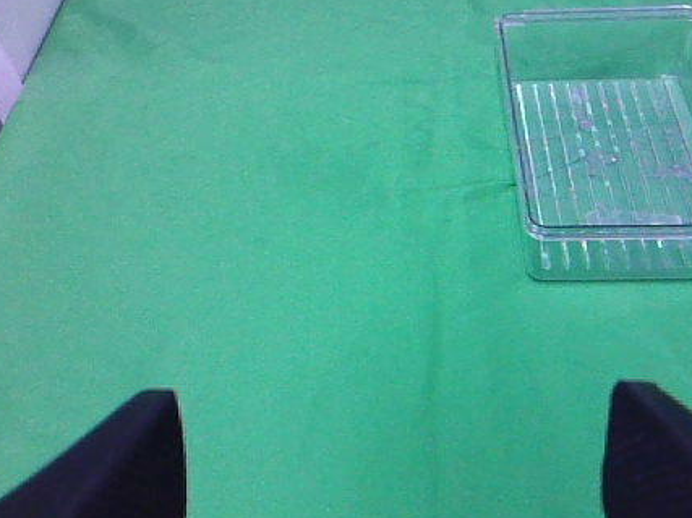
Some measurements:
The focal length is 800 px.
- What distance is the spot at (441, 284) from the camera at? I need it in inches.
- about 17.4 in
- Give the depth of the spot at (29, 350) relative to the camera. I need it in inches.
- about 17.1 in
- Could you figure out which of the spot at (410, 159) and the spot at (352, 356) is farther away?
- the spot at (410, 159)
- Please determine how far apart the spot at (352, 356) and the spot at (29, 350) are. I need it in inches.
- about 6.7 in
- Compute the depth of the spot at (276, 373) in camera coordinates. I need it in inches.
- about 16.3 in
- how far away is the spot at (527, 305) from the camera in this shot
I need it in inches.
- about 16.9 in
- 35 in: is the spot at (39, 290) farther than that from the camera?
- no
